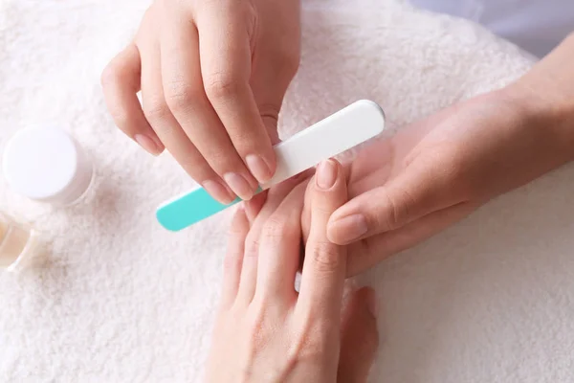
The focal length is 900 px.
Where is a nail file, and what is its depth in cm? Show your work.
Position in the image: (288, 159)
Edge pixels: (162, 224), (382, 111)
Span in the image = √((382 - 162)² + (224 - 111)²) = 247 px
Real span ≈ 12.3 cm
Depth = focal length · real span / span in the image = 900 · 12.3 / 247 = 44.8 cm
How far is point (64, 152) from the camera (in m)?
0.525
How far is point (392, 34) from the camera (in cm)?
54.8
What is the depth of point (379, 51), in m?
0.549
